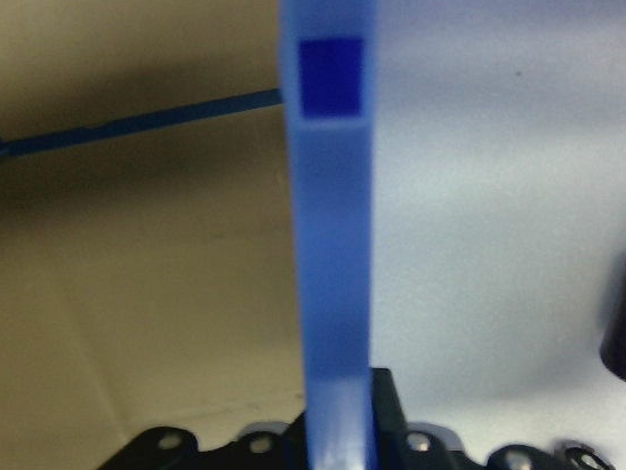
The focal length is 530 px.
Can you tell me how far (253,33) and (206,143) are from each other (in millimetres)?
72

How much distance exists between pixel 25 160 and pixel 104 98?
0.213 ft

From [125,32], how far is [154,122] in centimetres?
5.3

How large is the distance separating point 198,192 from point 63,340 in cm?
15.5

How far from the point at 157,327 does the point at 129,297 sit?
0.031 meters

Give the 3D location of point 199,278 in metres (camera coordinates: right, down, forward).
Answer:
(-0.080, 0.031, 0.371)

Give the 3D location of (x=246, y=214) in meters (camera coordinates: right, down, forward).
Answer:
(-0.045, -0.014, 0.352)

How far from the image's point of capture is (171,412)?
0.422 m

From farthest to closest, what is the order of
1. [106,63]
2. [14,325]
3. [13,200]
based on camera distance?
[14,325] > [13,200] > [106,63]

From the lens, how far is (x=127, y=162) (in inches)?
12.97

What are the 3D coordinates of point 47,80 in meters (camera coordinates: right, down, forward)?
(-0.154, -0.090, 0.303)

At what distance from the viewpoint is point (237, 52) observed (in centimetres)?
30.7

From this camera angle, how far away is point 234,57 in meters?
0.308

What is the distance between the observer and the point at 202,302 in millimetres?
380

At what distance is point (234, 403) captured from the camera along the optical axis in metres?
0.424

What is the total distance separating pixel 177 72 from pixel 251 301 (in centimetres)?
16.5

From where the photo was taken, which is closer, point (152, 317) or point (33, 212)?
point (33, 212)

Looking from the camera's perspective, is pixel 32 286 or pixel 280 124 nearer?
pixel 280 124

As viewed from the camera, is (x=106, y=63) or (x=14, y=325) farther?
(x=14, y=325)

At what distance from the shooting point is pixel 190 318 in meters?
0.385

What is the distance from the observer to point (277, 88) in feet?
1.039

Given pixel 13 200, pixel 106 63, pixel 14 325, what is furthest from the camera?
pixel 14 325

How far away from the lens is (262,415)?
0.432 metres
